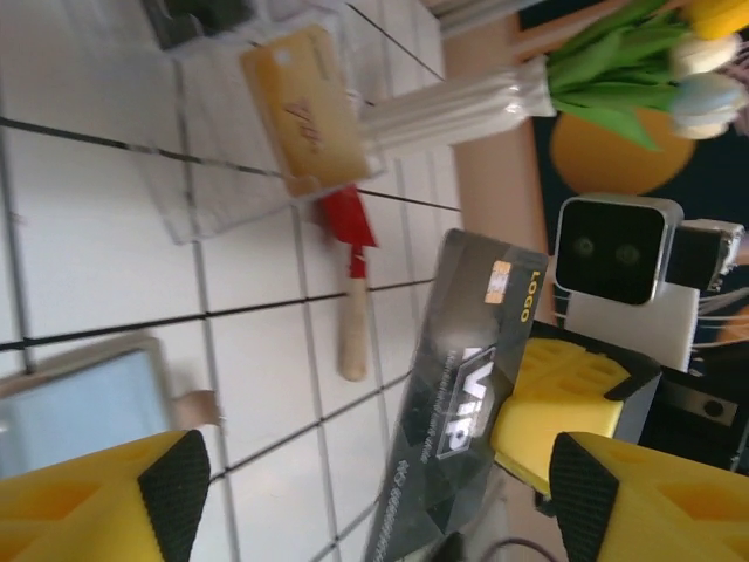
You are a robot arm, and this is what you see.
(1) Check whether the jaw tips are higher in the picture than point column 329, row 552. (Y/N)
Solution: Y
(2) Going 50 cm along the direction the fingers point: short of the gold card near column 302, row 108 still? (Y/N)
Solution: N
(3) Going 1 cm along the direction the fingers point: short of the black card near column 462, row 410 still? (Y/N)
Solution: Y
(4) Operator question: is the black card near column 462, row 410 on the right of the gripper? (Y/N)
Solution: Y
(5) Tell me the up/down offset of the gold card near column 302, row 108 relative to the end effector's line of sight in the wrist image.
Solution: 4.4 cm up
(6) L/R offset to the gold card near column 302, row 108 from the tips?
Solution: 4.4 cm to the left
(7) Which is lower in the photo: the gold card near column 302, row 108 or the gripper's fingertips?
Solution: the gripper's fingertips
